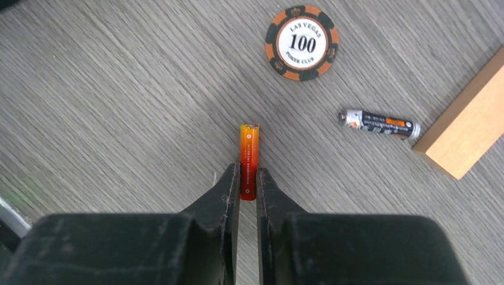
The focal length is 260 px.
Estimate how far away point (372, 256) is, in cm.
3.1
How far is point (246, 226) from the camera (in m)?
0.157
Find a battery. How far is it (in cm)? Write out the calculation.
Position in the image: (358, 119)
Edge pixels: (339, 115), (419, 133)
Span in the image = sqrt((419 - 339)^2 + (133 - 115)^2) = 82 px
Physical span: about 4.4 cm
Depth = focal length * physical span / span in the image = 260 * 4.4 / 82 = 14.0 cm
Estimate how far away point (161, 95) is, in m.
0.147
